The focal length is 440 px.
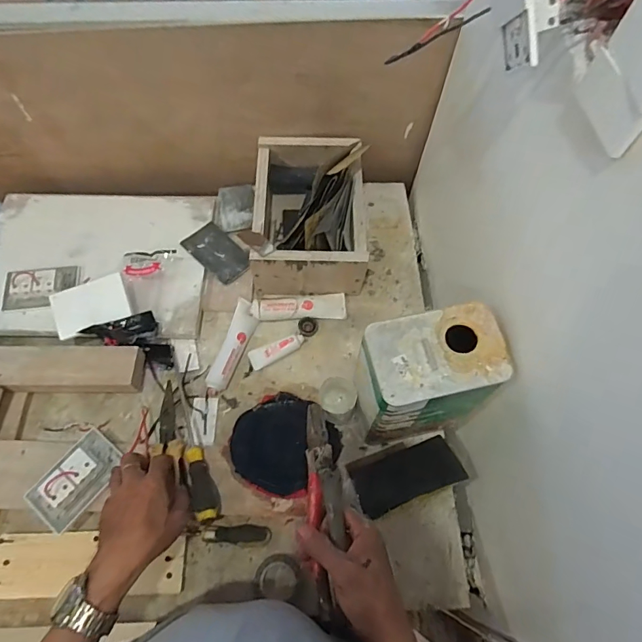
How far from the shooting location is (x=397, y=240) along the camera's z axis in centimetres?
87.9

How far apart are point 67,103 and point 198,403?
0.591 m

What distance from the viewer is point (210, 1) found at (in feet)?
2.173

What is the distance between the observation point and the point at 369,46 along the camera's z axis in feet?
2.256

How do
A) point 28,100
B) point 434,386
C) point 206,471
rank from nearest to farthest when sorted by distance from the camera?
point 434,386 → point 206,471 → point 28,100

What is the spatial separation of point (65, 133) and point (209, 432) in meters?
0.644

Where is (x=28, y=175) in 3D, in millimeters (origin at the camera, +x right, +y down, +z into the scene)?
(-634, -315, 948)

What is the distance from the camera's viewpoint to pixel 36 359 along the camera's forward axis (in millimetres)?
700

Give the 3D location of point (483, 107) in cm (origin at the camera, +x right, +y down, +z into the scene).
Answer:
(21.9, -28.8, 59.0)

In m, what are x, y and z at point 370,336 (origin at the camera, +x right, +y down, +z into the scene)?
(0.060, 0.019, 0.530)

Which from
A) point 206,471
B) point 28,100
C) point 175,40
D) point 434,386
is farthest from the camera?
point 28,100

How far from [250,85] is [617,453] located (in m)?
0.717

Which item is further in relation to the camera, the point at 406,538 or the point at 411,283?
the point at 411,283

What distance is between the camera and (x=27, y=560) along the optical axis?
603 millimetres

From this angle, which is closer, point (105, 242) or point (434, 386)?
point (434, 386)

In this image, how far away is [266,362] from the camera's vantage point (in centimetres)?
74.5

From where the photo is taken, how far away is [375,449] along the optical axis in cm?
69.9

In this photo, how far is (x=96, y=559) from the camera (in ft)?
1.552

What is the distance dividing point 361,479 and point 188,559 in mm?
272

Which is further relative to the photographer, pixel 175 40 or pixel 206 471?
pixel 175 40

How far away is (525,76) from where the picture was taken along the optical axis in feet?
1.535

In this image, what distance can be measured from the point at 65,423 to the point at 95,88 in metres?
0.578

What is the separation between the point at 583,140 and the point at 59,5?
2.586ft
